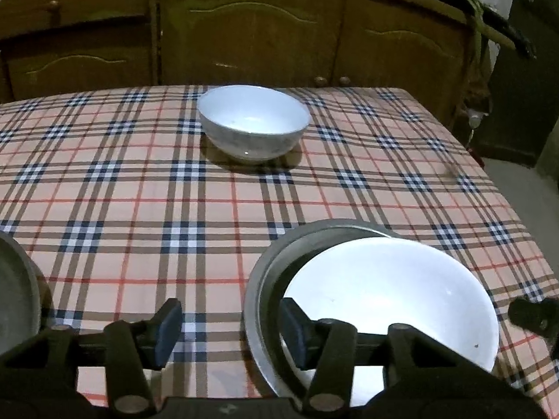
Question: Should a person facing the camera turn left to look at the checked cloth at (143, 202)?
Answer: no

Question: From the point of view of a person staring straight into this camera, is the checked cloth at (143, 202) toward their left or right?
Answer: right

